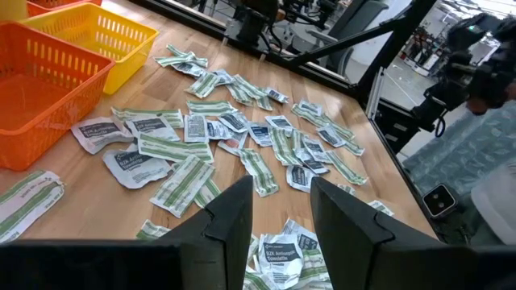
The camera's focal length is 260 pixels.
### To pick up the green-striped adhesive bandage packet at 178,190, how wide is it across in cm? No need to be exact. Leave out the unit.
3

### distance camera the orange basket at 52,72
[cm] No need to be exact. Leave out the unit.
31

